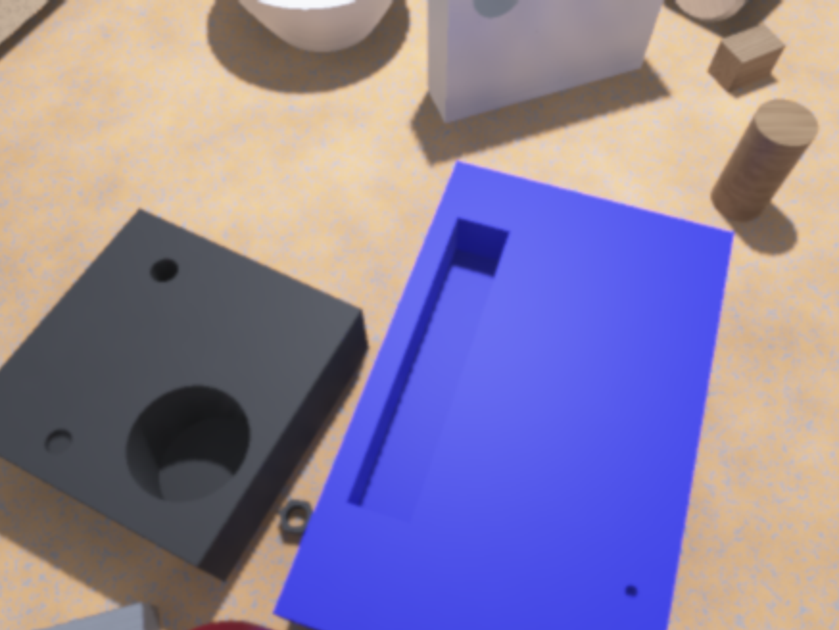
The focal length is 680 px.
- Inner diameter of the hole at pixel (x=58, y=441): 0.4 inches
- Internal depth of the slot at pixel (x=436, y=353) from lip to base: 1.0 inches
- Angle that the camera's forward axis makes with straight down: 30 deg
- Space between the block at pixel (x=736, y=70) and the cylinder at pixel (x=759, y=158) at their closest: 2.5 inches
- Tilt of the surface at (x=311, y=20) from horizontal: 67 deg
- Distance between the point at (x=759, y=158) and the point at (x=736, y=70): 3.7 inches
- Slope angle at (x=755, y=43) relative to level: 0 deg
